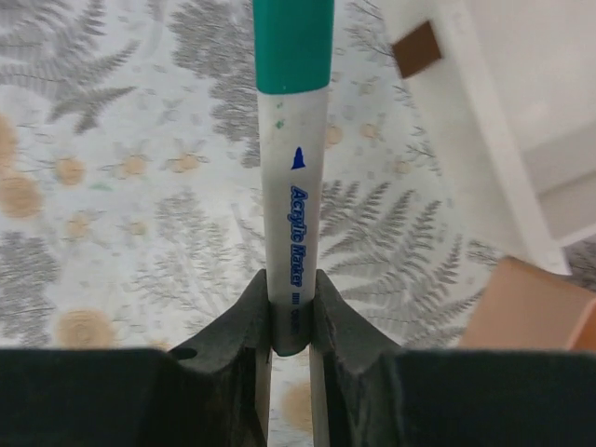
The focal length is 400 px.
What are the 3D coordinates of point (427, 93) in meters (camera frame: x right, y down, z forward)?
(0.076, -0.076, 0.238)

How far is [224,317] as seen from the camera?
3.81 inches

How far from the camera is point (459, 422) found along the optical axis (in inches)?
1.17

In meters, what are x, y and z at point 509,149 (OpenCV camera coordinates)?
(0.102, -0.036, 0.195)

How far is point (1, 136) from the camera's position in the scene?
0.26m

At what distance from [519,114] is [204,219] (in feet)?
0.71

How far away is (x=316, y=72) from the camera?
0.221 ft

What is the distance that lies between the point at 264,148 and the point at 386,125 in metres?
0.20

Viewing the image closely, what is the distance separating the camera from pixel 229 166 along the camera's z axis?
0.876 feet

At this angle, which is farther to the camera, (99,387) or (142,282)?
(142,282)

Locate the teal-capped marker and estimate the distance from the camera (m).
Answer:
(293, 186), 0.082 m

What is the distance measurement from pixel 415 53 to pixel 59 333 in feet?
0.96

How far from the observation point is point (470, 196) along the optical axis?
245mm

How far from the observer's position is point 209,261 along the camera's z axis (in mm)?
276

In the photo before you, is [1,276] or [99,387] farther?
[1,276]

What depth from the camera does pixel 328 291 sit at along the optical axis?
11.5 centimetres

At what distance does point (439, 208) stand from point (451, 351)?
25.8 centimetres
